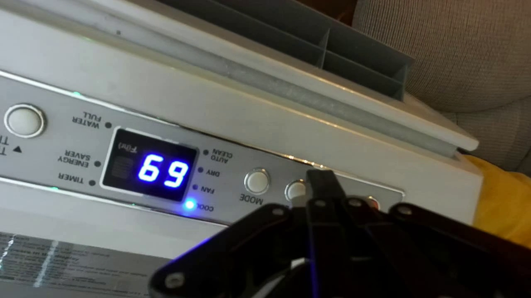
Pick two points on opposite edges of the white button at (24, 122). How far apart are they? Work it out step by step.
Real span ≈ 1.5 cm
Edge pixels: (24, 104), (24, 137)
Apparent span = 137 − 104 = 33 px
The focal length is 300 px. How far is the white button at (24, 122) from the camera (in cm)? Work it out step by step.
Distance from the camera = focal length × real span ÷ apparent span = 300 × 1.5 ÷ 33 = 13.6 cm
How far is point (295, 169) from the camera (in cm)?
17.9
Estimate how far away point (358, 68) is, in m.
0.240
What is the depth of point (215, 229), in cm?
17.5
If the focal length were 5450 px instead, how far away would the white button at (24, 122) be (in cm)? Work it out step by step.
Distance from the camera = focal length × real span ÷ apparent span = 5450 × 1.5 ÷ 33 = 247.7 cm
